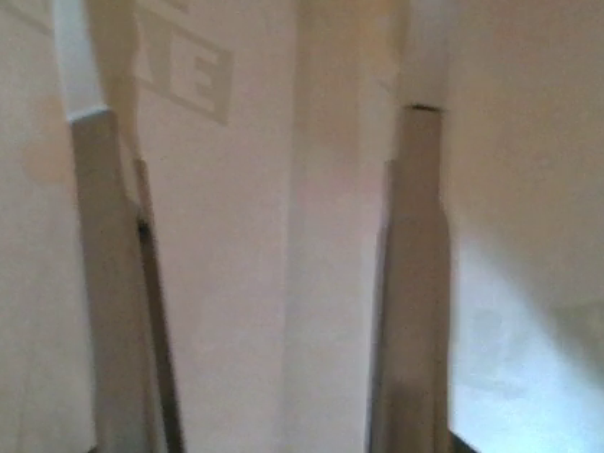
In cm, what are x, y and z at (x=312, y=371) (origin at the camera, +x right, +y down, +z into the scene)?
(0.4, 5.3, 20.3)

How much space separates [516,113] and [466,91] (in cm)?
1.7

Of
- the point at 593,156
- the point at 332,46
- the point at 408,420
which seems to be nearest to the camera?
the point at 408,420

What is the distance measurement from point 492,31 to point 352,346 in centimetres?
11.0

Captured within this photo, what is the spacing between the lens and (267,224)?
0.21 meters

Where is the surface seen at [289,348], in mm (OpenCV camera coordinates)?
(-5, 45, 205)

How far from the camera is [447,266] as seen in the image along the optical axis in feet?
0.59

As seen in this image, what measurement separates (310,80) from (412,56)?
39 millimetres

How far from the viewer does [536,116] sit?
16.7 centimetres

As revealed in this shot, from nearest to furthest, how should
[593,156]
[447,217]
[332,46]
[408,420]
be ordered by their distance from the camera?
[408,420], [593,156], [447,217], [332,46]

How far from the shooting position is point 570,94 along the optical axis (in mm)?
163

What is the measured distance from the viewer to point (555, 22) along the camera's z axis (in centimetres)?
16.5

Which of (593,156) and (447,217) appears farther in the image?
(447,217)

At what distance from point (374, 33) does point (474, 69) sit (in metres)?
0.04

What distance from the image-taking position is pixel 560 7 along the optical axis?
0.17 m

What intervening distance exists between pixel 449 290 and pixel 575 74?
71 millimetres

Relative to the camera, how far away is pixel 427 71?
0.18 metres

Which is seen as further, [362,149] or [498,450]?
[362,149]

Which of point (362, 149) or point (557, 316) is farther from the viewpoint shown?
point (362, 149)

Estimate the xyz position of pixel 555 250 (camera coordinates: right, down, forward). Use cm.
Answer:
(7.2, 0.7, 16.5)

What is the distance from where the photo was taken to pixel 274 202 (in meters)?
0.21

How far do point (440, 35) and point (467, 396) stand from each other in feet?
0.38

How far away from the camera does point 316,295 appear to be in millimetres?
203
